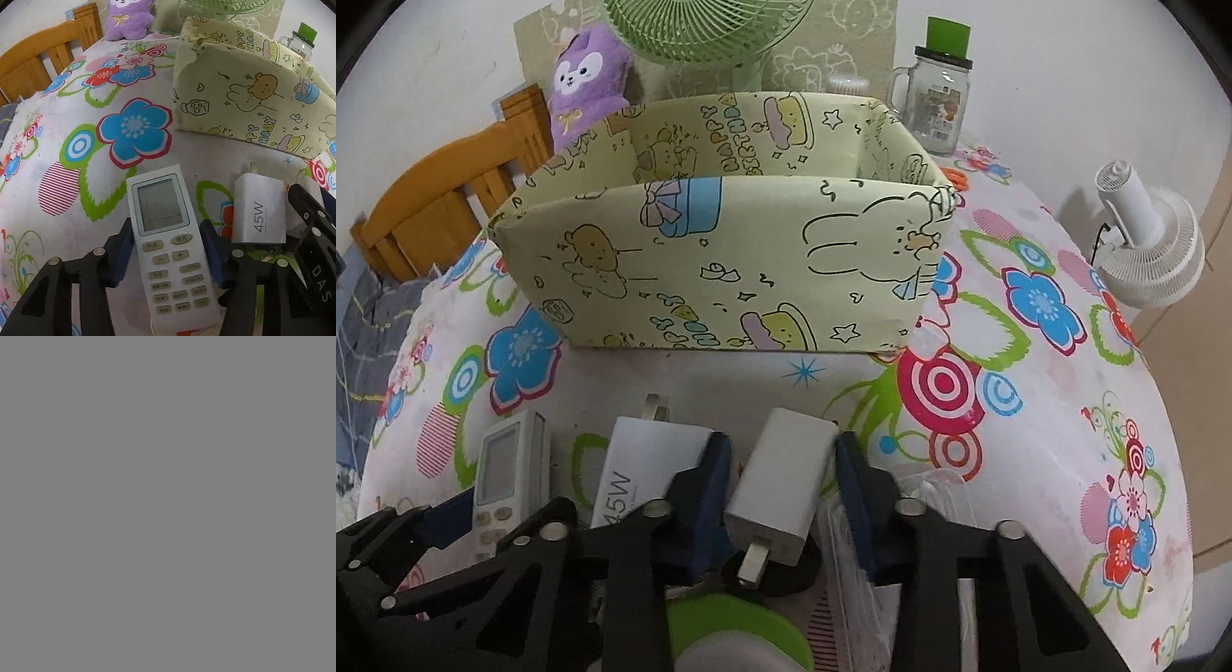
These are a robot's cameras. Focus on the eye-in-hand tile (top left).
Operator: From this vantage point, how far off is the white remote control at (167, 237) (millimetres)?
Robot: Roughly 95 millimetres from the viewpoint.
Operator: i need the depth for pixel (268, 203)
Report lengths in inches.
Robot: It's roughly 4.2 inches from the lens.
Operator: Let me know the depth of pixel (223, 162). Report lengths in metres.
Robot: Close to 0.150 metres.
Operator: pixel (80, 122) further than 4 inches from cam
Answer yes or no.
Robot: Yes.
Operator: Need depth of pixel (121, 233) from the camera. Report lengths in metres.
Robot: That's 0.093 metres.
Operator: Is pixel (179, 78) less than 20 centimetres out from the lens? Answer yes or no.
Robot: Yes.
